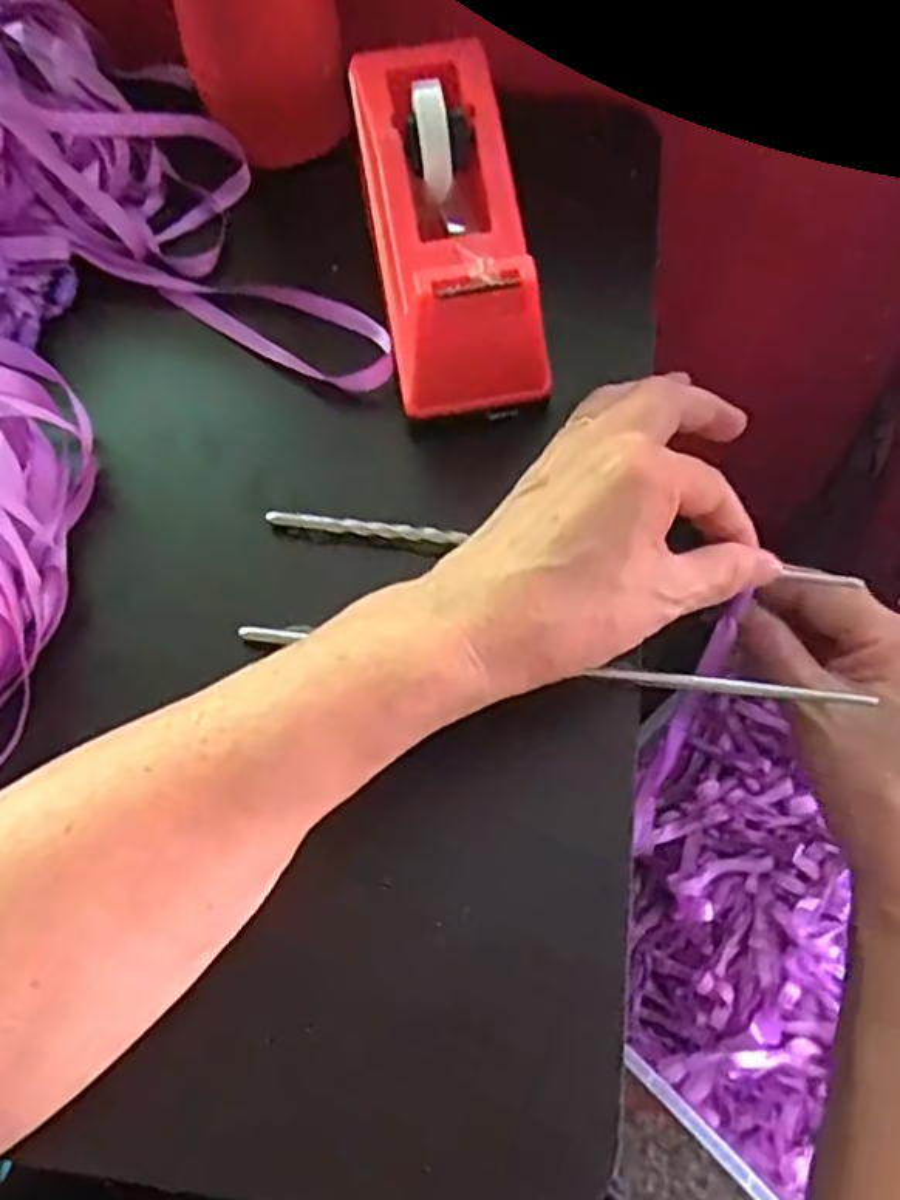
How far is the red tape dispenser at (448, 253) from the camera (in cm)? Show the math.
Opposite edges: (417, 45), (482, 413)
True span: about 15.5 cm
Apparent span = sqrt((482 - 417)^2 + (413 - 45)^2) = 374 px
Focal length: about 880 px
Depth = focal length * true span / apparent span = 880 * 15.5 / 374 = 36.5 cm
